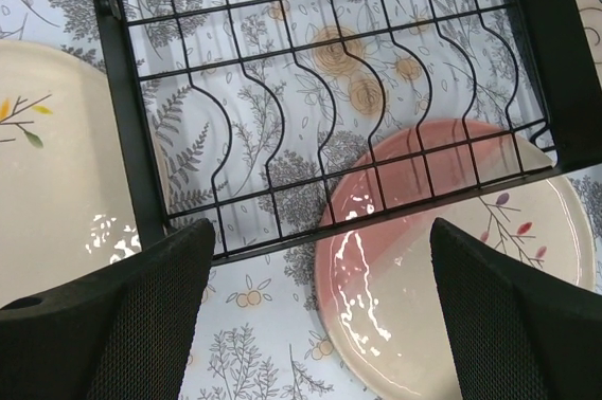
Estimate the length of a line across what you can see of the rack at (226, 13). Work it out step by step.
Real span ≈ 29.1 cm
Opposite edges: (112, 96), (577, 8)
Span in pixels = √((577 − 112)² + (96 − 8)²) = 473 px
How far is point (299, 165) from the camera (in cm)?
29.7
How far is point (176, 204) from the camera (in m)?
0.284
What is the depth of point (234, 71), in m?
0.297
